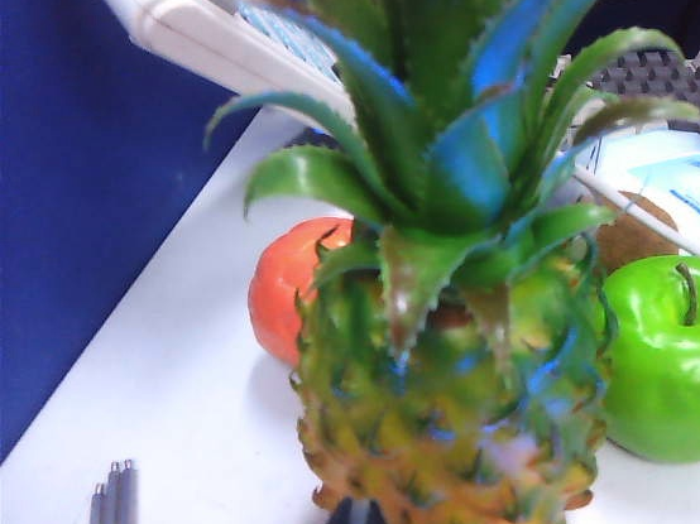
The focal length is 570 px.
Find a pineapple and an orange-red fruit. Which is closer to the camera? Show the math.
Pineapple: at (442, 354), depth ≈ 13.1 cm
Orange-red fruit: at (281, 291), depth ≈ 24.7 cm
Compare the depths: 13.1 < 24.7
Closer: pineapple
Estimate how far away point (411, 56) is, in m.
0.109
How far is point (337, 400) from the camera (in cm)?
14.3
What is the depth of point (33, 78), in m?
0.262
